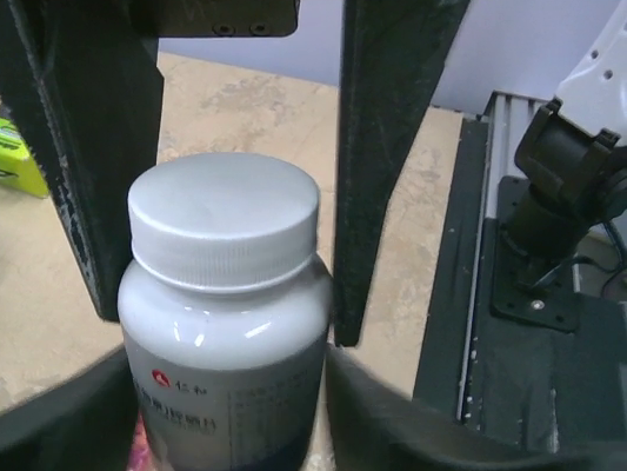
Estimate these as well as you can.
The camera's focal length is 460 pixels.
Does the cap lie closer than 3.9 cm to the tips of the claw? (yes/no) no
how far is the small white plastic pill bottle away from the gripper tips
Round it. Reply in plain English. It measures 7 cm.
